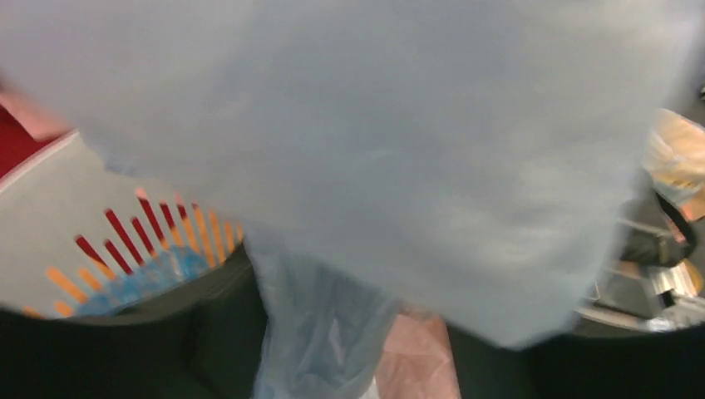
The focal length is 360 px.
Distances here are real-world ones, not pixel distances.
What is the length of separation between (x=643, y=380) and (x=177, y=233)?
372 mm

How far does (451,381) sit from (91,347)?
0.260 meters

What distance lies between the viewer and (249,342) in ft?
0.340

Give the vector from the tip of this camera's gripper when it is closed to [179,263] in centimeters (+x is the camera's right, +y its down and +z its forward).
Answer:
(-17.2, 4.0, 19.4)

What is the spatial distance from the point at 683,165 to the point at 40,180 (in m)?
1.265

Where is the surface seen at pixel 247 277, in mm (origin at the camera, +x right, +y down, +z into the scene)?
(-31, 21, 100)

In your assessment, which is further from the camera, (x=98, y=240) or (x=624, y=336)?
(x=98, y=240)

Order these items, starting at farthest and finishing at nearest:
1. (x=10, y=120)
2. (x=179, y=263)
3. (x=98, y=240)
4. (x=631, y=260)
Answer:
(x=631, y=260) > (x=10, y=120) > (x=179, y=263) > (x=98, y=240)

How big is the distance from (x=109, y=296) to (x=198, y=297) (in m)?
0.255

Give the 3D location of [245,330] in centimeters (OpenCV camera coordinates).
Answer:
(-3.2, 3.6, 10.0)

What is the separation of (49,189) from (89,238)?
2.29 inches

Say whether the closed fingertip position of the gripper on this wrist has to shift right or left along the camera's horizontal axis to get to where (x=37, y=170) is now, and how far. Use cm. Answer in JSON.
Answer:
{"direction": "left", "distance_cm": 18.4}

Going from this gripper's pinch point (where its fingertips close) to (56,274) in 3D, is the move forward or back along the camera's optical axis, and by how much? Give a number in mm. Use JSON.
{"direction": "forward", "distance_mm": 89}

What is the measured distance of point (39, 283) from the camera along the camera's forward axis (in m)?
0.226

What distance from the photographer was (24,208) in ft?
0.660

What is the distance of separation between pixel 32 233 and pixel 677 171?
1270 millimetres

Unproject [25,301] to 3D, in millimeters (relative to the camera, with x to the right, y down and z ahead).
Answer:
(-205, 60, 218)

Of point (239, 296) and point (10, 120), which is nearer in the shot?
point (239, 296)

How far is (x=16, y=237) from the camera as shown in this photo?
20.3 cm

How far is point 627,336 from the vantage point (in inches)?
1.65

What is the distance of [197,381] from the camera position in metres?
0.072

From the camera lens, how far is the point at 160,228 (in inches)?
12.85

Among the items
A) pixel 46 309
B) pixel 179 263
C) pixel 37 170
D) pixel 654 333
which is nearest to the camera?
pixel 654 333

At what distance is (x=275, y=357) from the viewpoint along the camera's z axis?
11.2 cm

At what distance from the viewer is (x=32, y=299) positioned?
22.3 centimetres

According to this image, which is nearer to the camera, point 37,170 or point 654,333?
point 654,333

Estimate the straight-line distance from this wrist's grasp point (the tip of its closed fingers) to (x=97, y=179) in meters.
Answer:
0.208
